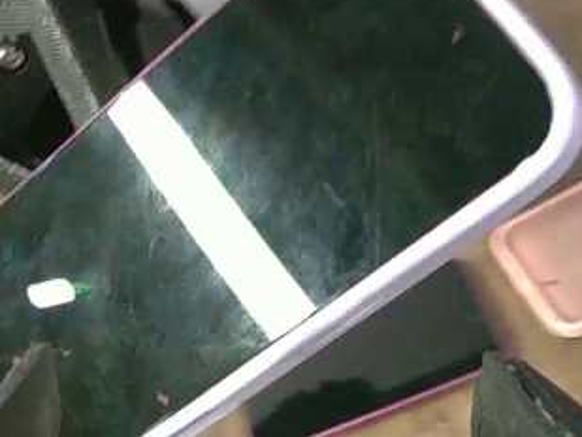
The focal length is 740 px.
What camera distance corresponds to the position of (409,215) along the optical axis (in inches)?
4.97

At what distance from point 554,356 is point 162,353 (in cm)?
29.6

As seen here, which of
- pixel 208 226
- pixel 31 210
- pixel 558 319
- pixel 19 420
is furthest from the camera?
pixel 558 319

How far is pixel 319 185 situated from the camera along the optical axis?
0.446 feet

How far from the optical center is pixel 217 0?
72.3 cm

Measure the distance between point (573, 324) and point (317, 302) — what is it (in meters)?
0.293

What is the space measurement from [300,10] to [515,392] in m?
0.089

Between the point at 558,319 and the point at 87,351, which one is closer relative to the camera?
the point at 87,351

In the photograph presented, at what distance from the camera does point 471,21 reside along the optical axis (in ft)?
0.414

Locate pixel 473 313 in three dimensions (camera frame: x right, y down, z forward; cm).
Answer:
(9.8, 5.0, 40.8)

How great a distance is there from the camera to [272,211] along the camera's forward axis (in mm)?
140

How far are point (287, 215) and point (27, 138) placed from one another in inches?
4.32

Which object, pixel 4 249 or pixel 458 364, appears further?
pixel 458 364

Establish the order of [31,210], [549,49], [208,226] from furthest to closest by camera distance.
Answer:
[31,210]
[208,226]
[549,49]

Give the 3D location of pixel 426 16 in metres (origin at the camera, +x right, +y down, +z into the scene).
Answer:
(0.025, -0.037, 0.131)

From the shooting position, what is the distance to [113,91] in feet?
0.605

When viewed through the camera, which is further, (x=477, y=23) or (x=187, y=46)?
(x=187, y=46)

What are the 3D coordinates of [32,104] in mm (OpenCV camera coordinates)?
(-73, -32, 205)

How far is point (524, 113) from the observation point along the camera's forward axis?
11.9 cm

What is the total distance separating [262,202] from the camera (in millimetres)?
141

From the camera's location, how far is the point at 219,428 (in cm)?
43.1

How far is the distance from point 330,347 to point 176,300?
28.9 cm
